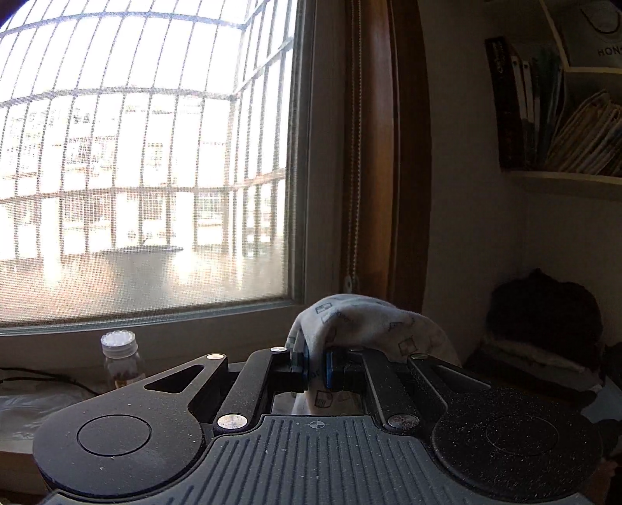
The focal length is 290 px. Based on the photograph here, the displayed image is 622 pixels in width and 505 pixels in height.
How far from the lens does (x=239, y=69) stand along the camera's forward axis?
355mm

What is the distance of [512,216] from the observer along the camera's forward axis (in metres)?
0.65

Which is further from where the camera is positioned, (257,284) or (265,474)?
(257,284)

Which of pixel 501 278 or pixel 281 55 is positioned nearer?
pixel 281 55

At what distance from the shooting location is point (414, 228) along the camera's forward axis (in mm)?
389

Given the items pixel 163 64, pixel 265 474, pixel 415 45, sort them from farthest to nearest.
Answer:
pixel 415 45, pixel 163 64, pixel 265 474

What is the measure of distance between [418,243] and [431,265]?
0.08m

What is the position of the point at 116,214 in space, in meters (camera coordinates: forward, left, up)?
(0.301, 0.254, 0.067)

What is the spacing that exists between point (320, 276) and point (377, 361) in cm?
35.6

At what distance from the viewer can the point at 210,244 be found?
380 mm

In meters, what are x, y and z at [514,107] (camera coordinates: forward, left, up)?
(0.507, -0.475, 0.388)

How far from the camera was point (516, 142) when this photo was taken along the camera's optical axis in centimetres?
52.8

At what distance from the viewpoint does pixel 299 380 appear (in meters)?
0.10

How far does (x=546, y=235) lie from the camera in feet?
2.24

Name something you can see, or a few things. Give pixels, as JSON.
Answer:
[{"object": "barred window", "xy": [136, 155]}, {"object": "shelf", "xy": [564, 117]}, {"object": "small glass jar", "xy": [121, 361]}]

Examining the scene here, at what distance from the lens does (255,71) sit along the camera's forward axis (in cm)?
37.0

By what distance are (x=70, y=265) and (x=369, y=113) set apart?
46.2 centimetres

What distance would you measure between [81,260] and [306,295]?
0.33 metres
